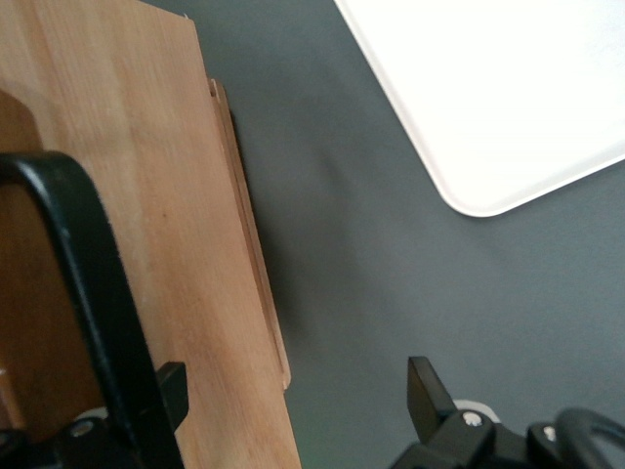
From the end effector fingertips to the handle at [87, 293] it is 9.1 centimeters.
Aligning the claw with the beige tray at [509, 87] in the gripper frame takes 14.9 centimeters right and 14.5 centimeters up.
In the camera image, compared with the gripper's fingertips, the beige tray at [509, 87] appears higher.
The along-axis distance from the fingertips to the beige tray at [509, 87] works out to 13.7 centimeters.
